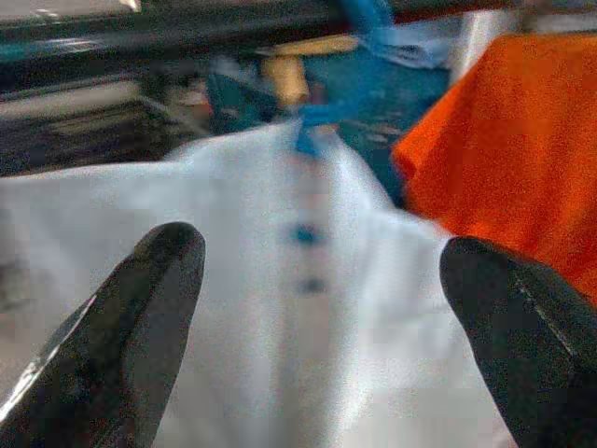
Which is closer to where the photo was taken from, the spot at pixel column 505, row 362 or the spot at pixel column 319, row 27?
The spot at pixel column 505, row 362 is nearer.

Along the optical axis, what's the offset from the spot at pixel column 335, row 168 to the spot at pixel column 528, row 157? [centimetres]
by 13.1 cm

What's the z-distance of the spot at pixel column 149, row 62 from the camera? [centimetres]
11.8 cm.

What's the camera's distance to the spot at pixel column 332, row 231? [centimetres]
Estimated at 24.2 cm.

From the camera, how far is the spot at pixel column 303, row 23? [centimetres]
15.0 cm from the camera.

